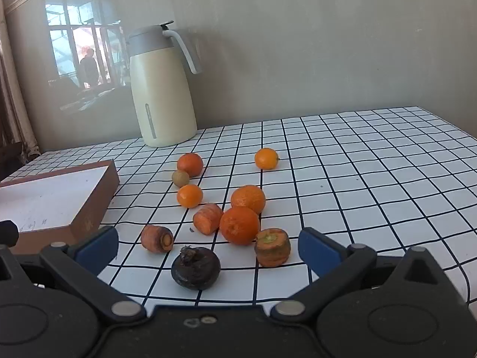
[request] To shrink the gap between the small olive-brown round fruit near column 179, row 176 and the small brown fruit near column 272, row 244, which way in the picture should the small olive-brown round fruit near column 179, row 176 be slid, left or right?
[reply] Right.
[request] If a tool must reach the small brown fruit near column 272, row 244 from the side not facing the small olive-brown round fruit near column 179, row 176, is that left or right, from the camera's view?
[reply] Right.
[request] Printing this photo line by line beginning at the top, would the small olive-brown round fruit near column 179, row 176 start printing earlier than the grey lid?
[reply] No.
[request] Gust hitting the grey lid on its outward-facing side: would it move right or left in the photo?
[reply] Right.
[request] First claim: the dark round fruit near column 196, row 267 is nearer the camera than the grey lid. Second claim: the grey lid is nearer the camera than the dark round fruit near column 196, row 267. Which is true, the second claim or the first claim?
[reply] The first claim.
